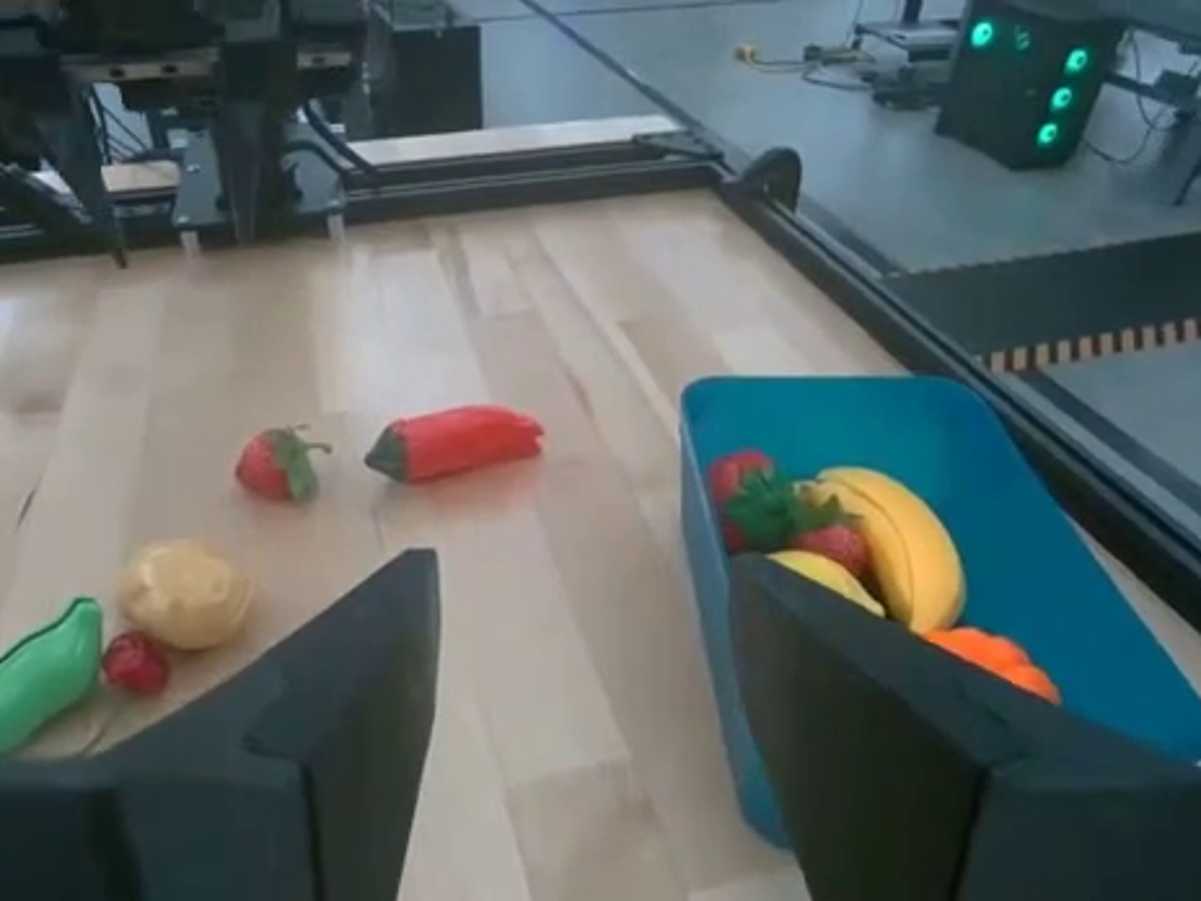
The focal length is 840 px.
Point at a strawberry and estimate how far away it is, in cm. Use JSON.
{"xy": [275, 469], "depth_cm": 39.4}
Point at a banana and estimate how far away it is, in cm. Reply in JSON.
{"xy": [914, 565], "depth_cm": 32.6}
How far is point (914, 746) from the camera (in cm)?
6.4
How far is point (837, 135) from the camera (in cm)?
321.3
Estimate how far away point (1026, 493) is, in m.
0.311
